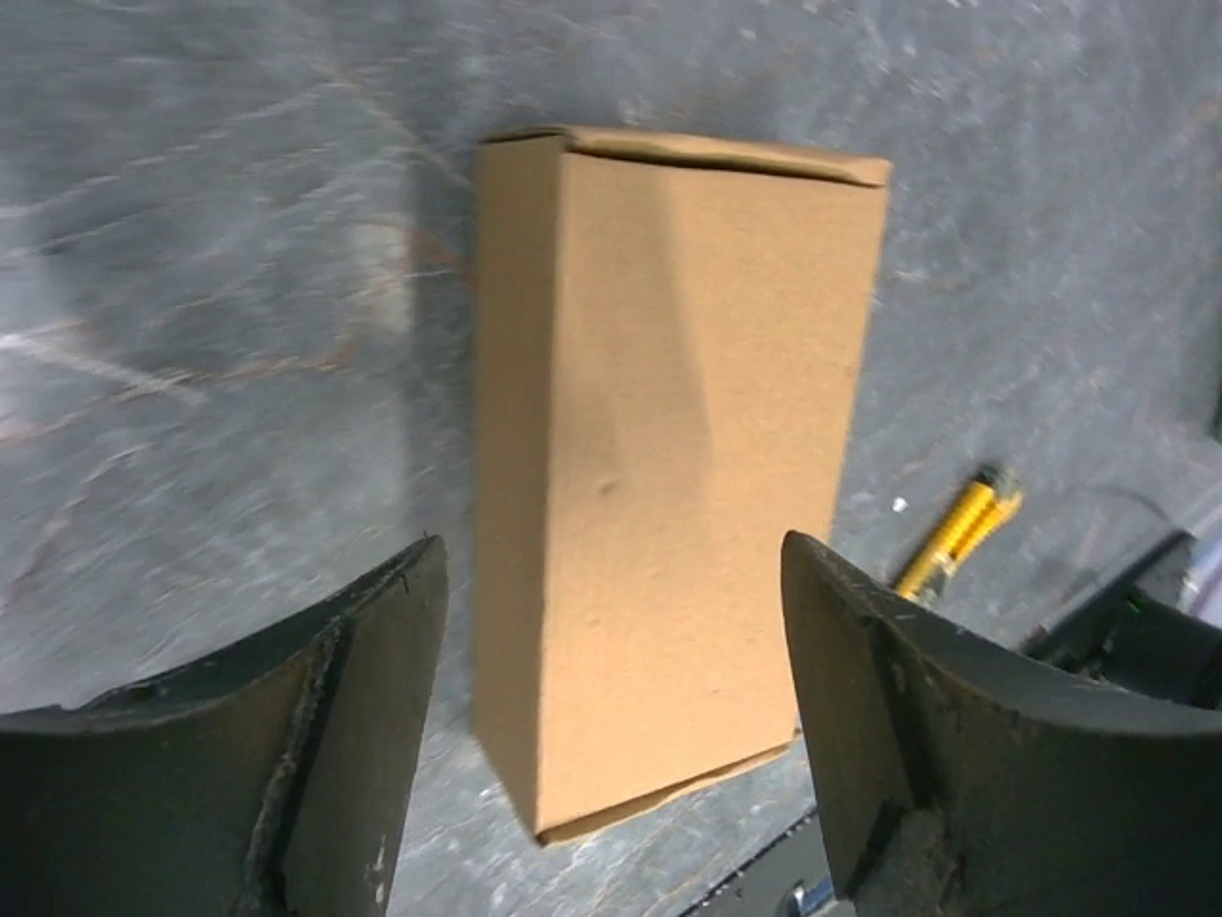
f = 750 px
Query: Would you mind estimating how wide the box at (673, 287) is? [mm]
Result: 102mm
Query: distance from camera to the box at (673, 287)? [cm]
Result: 16.4cm
